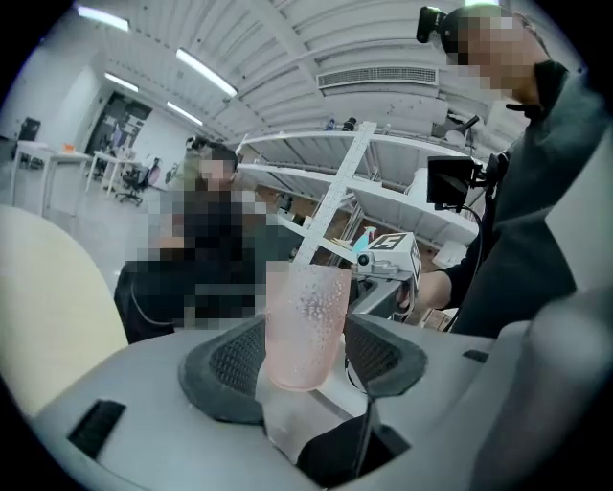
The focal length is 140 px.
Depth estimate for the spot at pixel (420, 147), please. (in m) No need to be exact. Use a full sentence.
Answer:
From the lens, the spot at pixel (420, 147) is about 0.69 m away.
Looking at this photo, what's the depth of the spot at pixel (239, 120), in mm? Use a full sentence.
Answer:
The distance between the lens and the spot at pixel (239, 120) is 2964 mm.
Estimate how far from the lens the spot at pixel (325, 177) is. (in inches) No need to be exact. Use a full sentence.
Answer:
The distance between the lens and the spot at pixel (325, 177) is 39 in.
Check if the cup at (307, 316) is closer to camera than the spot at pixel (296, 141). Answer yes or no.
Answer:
Yes.
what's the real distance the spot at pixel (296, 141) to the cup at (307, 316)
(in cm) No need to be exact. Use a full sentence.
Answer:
The actual distance between the spot at pixel (296, 141) and the cup at (307, 316) is close to 179 cm.
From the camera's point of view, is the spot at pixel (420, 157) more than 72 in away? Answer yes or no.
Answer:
No.
